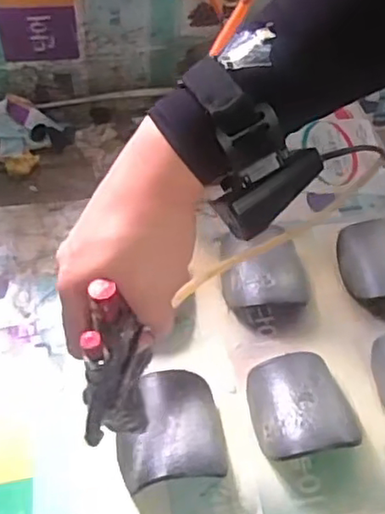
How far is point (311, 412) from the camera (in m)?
0.490
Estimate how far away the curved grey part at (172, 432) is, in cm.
49.3
